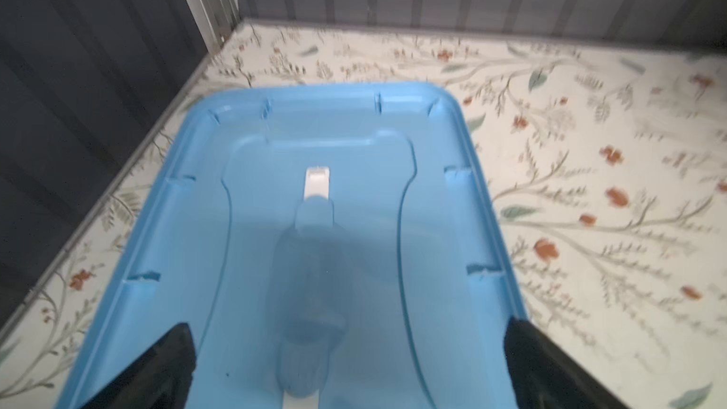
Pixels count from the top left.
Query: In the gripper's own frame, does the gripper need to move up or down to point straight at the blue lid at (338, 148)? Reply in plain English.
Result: In the gripper's frame, pointing straight at the blue lid at (338, 148) requires the gripper to move down.
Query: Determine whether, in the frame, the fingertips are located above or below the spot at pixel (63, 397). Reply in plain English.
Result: In the frame, the fingertips are above the spot at pixel (63, 397).
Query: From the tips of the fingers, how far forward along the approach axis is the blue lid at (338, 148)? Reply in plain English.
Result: Along the gripper's pointing direction, the blue lid at (338, 148) lies ahead of the fingertips by 0.182 metres.
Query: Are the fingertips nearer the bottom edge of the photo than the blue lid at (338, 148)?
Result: Yes.
